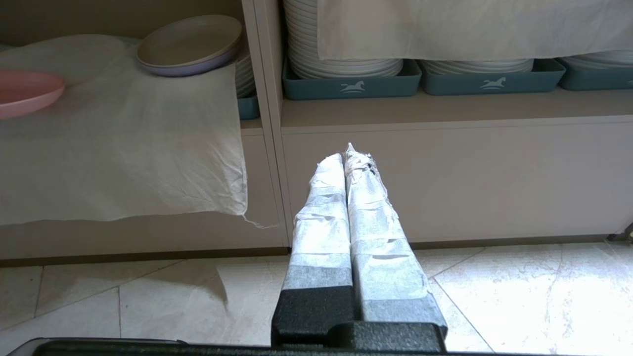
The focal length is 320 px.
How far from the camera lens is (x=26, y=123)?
0.533 meters

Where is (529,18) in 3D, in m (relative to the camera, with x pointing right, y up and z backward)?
(0.341, 0.260, -0.506)

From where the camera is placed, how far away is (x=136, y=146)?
21.49 inches

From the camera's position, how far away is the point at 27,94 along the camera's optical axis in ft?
1.761

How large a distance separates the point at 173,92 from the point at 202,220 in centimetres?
29.9

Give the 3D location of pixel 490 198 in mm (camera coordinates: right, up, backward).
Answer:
(369, -39, -676)

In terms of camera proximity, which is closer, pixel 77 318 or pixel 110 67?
pixel 110 67

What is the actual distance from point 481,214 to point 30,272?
1.122 m

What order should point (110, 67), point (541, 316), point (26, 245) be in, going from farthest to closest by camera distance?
point (26, 245) → point (541, 316) → point (110, 67)

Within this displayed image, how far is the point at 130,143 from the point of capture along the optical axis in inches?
21.38

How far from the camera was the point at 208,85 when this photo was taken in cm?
52.7

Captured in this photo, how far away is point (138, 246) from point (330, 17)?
2.238 feet

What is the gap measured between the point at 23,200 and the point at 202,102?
1.394 ft

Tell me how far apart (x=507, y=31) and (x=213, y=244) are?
0.744 metres

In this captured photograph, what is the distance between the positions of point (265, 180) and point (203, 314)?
35.7cm

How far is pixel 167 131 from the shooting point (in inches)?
21.30

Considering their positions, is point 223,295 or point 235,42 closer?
point 235,42

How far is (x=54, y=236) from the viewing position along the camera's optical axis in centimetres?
73.7

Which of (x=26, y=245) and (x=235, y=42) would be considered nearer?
(x=235, y=42)

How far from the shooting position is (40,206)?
62.6 cm

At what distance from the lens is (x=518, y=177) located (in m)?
0.634

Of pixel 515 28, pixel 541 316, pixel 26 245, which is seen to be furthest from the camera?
pixel 26 245

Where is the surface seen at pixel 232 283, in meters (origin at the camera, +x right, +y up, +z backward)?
(-0.204, -0.250, -0.771)
